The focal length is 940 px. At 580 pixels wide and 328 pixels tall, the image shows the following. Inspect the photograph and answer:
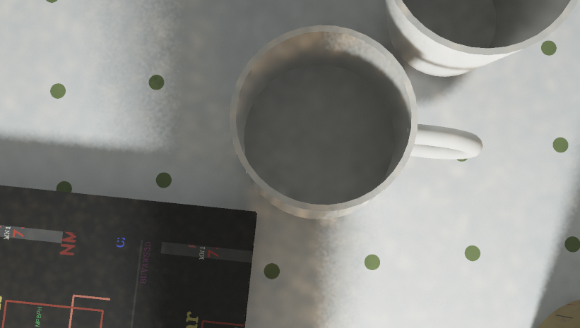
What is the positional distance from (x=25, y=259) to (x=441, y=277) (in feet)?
0.722

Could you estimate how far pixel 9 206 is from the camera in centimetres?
49.3

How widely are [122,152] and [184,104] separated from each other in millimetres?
43

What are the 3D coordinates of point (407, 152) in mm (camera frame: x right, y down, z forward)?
(54, -6, 433)

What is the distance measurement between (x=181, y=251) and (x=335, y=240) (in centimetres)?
8.3

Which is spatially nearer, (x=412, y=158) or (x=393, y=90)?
(x=393, y=90)

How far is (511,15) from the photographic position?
491 mm

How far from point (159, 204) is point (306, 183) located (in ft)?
0.259

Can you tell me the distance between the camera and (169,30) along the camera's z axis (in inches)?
20.43

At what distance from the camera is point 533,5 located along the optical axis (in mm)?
459

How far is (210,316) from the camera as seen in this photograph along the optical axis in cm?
48.7

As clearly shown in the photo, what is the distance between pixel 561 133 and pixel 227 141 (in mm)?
182

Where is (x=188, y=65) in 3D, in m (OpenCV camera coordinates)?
(-0.056, -0.054, 0.517)

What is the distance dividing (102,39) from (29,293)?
5.63 inches

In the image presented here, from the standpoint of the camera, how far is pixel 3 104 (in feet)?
1.689

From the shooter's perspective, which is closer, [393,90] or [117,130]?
[393,90]

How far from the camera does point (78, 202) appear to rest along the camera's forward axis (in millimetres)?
493

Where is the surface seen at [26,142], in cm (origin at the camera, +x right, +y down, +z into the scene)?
(-14.4, -1.2, 51.3)

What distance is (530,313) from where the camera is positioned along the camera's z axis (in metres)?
0.502

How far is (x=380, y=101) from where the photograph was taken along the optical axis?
0.510 metres
